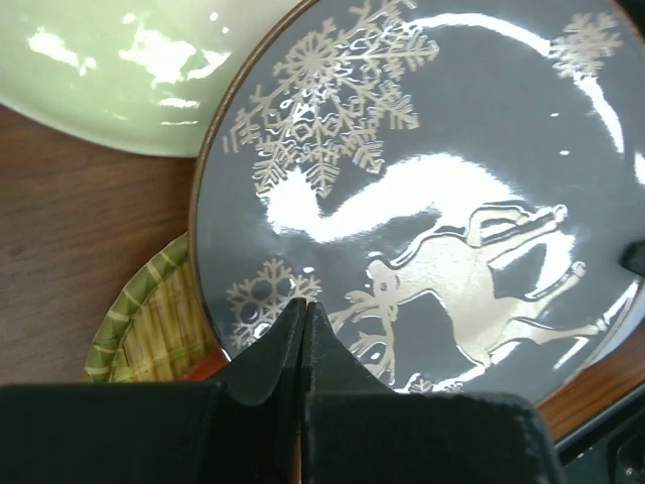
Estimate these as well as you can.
### how far away is pixel x=154, y=193 from the camera in this shot
Around 16.3 centimeters.

### Estimate depth: pixel x=482, y=241.
Somewhere near 18.3 centimeters.

### what is distance between pixel x=366, y=333 and pixel x=540, y=207
Close to 10.0 centimeters.

### How far apart are pixel x=482, y=241 and pixel x=154, y=193 in real space, point to point?
I get 14.7 centimeters.

### Range to pixel x=540, y=207?
The depth is 18.2 centimeters.

### what's the real distance pixel x=306, y=269 to pixel x=71, y=235
My estimate is 9.4 centimeters.

### I want to know how far pixel x=71, y=235 is from the camera.
The camera is 15.4 centimeters from pixel x=71, y=235.

